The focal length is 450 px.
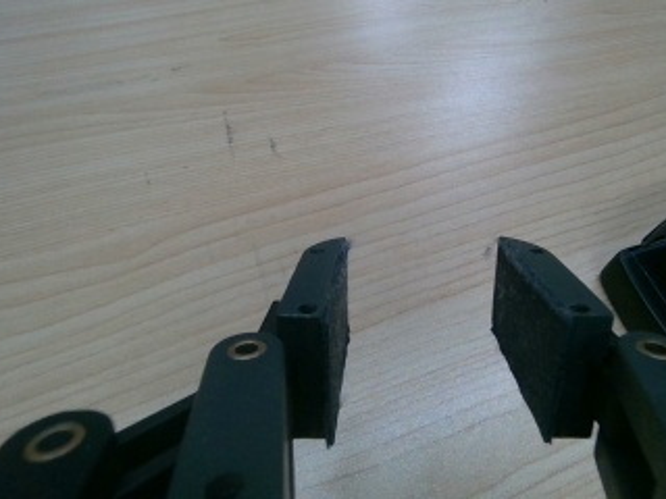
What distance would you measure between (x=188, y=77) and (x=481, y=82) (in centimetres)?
17.9

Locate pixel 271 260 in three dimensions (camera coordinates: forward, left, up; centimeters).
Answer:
(19.7, 2.6, -0.5)

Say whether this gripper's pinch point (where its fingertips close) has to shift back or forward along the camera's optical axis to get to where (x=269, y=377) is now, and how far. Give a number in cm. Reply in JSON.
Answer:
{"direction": "back", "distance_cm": 4.8}

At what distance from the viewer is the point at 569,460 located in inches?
5.56

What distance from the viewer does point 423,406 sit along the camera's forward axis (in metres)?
0.155

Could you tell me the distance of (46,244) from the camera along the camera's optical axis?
0.210 metres

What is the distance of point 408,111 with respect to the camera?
0.837 feet

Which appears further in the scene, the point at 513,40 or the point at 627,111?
the point at 513,40

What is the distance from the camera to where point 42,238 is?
21.2cm

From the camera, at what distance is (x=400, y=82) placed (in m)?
0.272

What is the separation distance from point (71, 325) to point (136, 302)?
0.079 ft

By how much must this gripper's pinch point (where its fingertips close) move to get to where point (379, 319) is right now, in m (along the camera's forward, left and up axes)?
(0.065, 0.002, -0.020)

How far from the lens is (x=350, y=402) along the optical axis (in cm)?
15.8

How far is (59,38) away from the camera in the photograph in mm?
316

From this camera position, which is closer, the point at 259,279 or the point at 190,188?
the point at 259,279

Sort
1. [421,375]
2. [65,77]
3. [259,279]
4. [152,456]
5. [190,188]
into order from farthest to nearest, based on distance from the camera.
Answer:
[65,77], [190,188], [259,279], [421,375], [152,456]

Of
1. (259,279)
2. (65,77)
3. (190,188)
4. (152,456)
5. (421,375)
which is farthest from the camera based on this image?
(65,77)

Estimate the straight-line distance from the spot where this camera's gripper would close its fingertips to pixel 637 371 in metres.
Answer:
0.058

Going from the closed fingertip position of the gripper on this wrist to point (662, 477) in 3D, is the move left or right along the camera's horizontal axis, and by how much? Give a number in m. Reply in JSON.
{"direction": "right", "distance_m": 0.018}

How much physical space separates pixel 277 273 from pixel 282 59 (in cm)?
16.5

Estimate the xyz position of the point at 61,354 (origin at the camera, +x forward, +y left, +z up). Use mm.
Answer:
(177, 100, -39)

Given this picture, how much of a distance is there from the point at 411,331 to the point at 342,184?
85mm

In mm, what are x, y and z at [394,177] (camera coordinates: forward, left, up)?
(224, -31, 36)

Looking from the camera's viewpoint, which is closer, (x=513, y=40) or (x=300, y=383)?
(x=300, y=383)

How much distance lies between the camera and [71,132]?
256mm

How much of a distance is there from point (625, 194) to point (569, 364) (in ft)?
0.588
